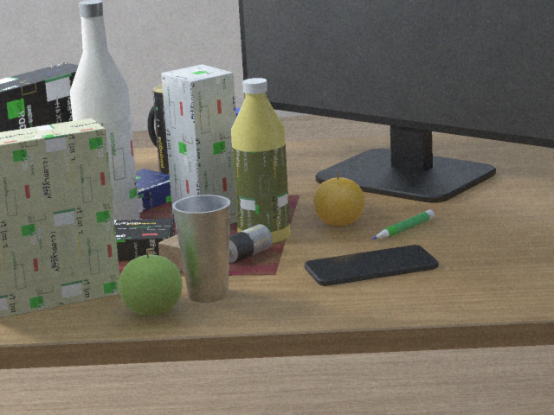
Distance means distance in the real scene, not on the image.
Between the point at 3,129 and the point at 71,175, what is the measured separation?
42.8 cm

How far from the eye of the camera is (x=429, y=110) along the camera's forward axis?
205.0 cm

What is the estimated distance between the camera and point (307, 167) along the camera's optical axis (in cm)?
218.9

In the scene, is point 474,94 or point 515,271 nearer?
point 515,271

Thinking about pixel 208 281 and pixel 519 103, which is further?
pixel 519 103

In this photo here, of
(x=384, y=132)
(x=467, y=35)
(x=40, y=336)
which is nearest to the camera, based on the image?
(x=40, y=336)

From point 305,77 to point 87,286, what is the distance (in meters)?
0.593

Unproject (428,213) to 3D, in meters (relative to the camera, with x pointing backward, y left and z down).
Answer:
(-1.924, -0.198, 0.007)

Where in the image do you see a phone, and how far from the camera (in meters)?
(370,264), 1.762 meters

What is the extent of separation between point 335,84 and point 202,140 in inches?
12.40

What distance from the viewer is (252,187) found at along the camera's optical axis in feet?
6.083

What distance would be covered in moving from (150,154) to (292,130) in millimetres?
2756

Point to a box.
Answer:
[141, 236]

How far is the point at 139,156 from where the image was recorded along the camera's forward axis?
229.6cm

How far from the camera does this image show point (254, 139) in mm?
1833

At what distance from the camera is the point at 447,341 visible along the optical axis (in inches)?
63.07

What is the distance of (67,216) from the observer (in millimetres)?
1685

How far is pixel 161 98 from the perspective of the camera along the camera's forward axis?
213.6 centimetres

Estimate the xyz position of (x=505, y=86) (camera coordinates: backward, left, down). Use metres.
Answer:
(-1.964, -0.305, -0.162)
